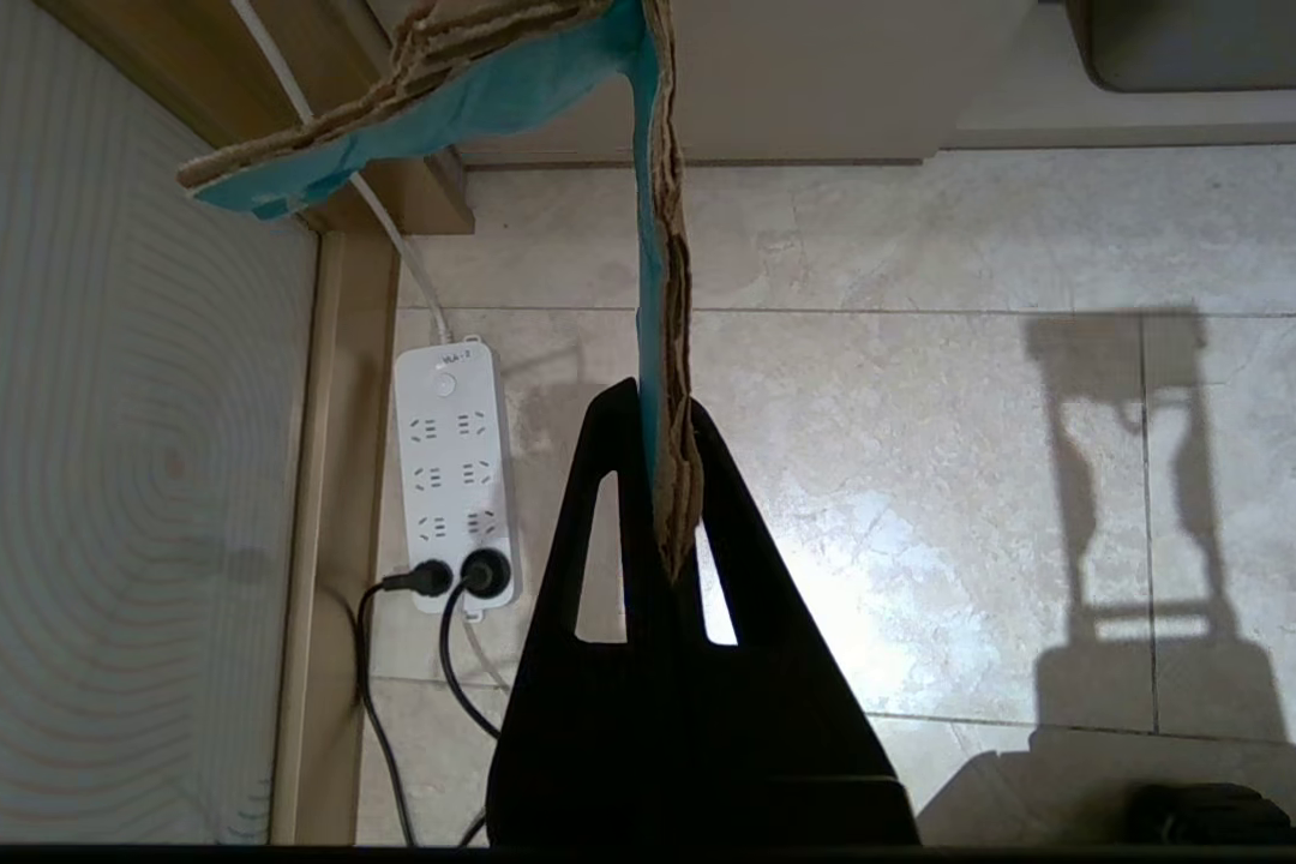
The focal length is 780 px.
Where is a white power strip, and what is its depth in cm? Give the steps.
Pixel: (451, 427)
Opposite edges: (443, 345), (468, 613)
Span in the image = sqrt((468 - 443)^2 + (613 - 345)^2) = 269 px
True span ≈ 22.3 cm
Distance = focal length * true span / span in the image = 780 * 22.3 / 269 = 64.7 cm
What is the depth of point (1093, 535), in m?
0.605
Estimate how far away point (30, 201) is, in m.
0.341
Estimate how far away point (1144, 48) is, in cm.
55.0
